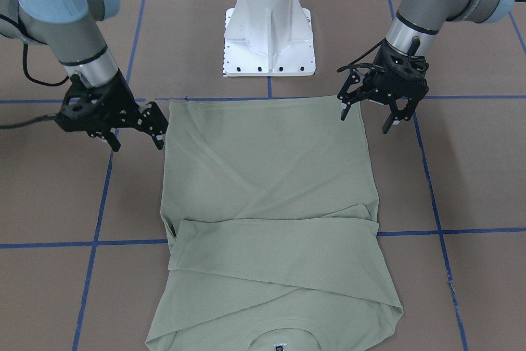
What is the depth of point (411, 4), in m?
0.545
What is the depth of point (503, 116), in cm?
101.4
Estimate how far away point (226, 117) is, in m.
0.960
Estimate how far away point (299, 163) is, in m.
0.911
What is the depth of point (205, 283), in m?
0.779
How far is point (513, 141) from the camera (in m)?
0.977
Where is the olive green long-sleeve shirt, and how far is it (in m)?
(277, 263), 0.800 m
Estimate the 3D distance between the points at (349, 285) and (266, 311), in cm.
18.9
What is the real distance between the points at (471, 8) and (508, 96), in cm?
59.7
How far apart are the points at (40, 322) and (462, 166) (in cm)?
103.2
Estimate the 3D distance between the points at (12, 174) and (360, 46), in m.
0.997
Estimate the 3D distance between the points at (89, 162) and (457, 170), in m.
0.929
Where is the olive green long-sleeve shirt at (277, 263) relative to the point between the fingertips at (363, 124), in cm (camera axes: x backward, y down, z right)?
-6.6, 29.9, -18.0
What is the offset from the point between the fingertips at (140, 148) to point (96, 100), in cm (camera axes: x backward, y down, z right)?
15.9, -5.7, 0.0
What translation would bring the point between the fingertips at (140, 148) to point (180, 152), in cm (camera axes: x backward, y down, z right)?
-18.4, -1.1, 2.2
